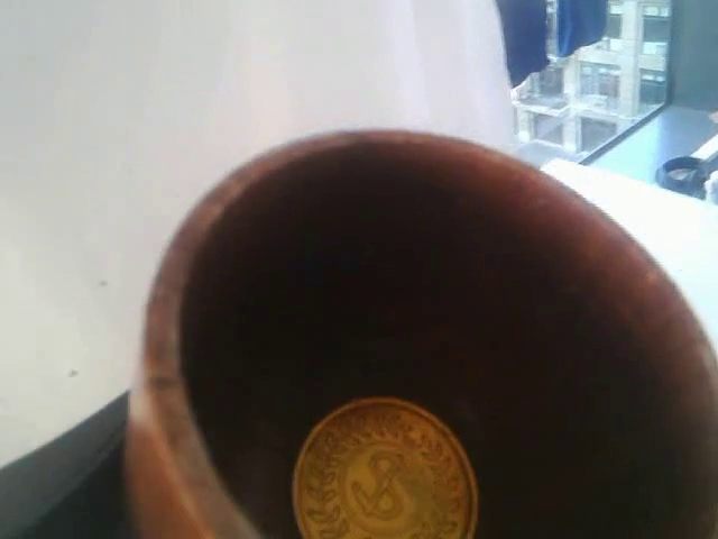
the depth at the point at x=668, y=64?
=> 74.1 inches.
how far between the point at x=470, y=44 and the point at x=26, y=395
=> It's about 21.9 inches.
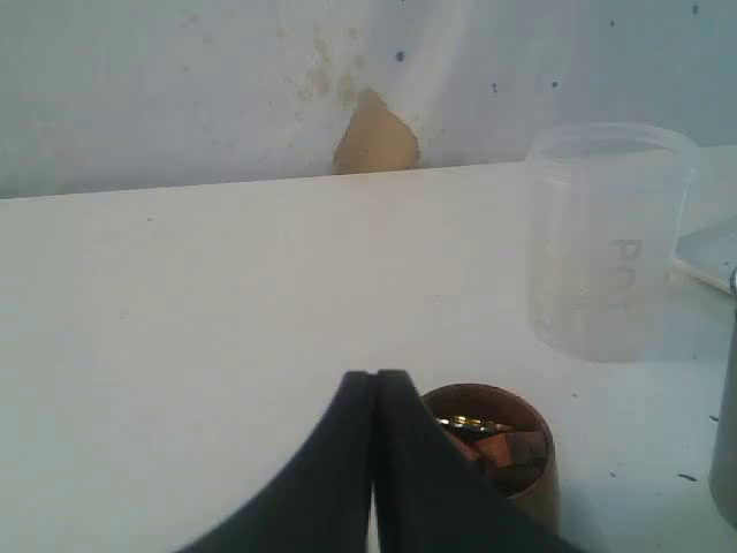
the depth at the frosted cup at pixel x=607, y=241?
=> 13.7 inches.
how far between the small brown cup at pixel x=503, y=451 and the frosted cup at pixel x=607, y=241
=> It's about 6.8 inches.
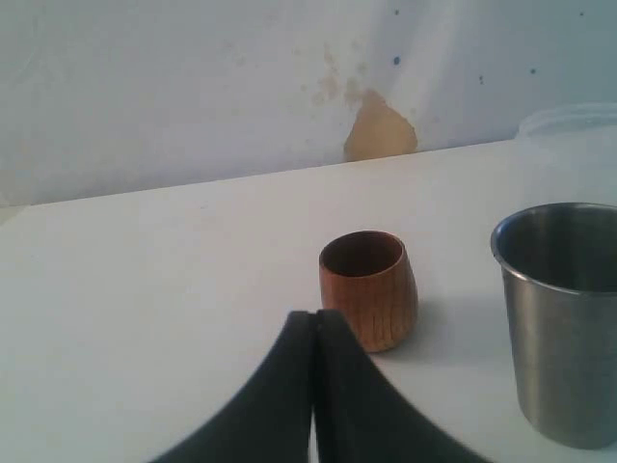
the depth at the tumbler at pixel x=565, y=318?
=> 8.7 inches.
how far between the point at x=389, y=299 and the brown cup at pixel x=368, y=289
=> It's about 0.7 inches.
